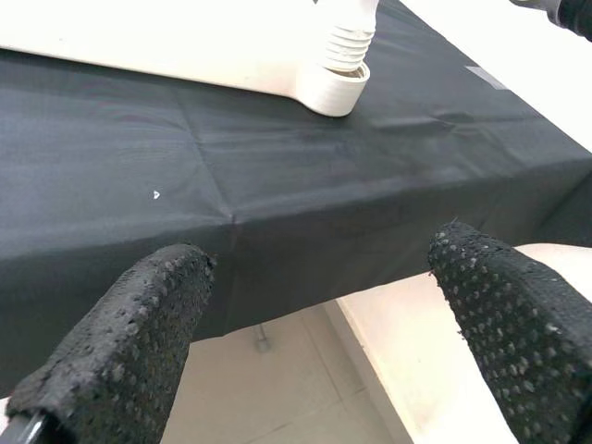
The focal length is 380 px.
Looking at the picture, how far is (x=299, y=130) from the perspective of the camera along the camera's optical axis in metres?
0.328

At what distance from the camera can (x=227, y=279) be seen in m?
0.277

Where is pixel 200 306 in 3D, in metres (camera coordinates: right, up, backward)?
(-0.025, -0.022, -0.095)

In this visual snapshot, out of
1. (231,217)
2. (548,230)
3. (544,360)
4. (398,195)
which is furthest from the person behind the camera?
(548,230)

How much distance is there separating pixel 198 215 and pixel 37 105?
147 mm

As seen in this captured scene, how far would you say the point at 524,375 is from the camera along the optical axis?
68mm

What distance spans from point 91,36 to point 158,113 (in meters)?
0.080

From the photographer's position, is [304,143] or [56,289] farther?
[304,143]

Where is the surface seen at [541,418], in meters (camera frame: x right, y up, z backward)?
(0.041, -0.034, -0.064)

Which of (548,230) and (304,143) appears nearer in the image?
(304,143)

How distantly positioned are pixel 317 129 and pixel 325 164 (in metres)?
0.047

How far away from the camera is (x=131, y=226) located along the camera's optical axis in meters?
0.225

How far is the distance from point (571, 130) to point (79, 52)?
554 mm

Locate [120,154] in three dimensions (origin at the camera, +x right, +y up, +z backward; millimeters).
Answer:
(-121, 45, -256)

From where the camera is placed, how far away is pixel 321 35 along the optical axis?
1.039 feet

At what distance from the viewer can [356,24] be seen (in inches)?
11.89

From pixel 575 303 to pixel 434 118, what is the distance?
1.253 ft

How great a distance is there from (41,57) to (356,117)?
0.274 meters

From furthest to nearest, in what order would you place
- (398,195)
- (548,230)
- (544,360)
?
(548,230) → (398,195) → (544,360)

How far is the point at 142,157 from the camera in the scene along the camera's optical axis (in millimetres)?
259

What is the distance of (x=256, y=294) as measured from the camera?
0.304 meters

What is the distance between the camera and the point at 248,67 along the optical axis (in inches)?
13.07

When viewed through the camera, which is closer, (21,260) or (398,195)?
(21,260)
